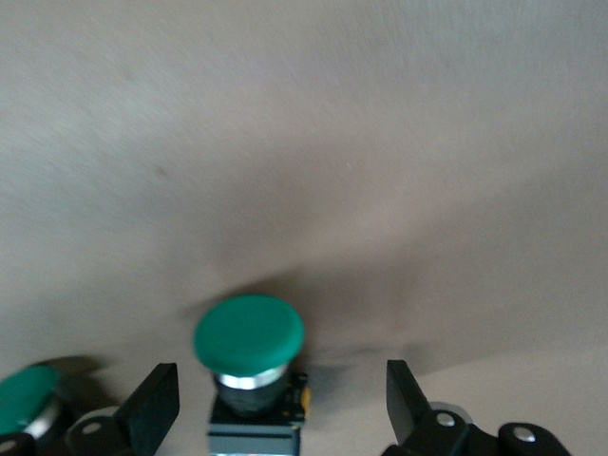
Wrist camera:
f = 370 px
### sideways offset the green-capped button at pixel column 248, row 332 vs gripper
1.0 cm left, more or less.

### From the camera, how far is the green-capped button at pixel column 248, row 332?
Approximately 13.0 cm.

